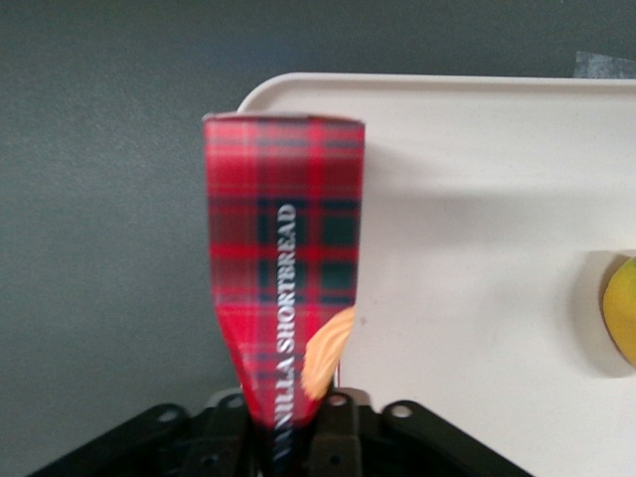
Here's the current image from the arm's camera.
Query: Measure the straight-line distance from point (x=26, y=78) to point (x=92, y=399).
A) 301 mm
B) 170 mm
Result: B)
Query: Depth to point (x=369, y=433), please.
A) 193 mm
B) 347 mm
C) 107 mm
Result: C)
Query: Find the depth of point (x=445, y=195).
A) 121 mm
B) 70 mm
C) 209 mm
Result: C)
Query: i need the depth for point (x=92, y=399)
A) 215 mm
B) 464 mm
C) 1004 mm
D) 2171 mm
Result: A)
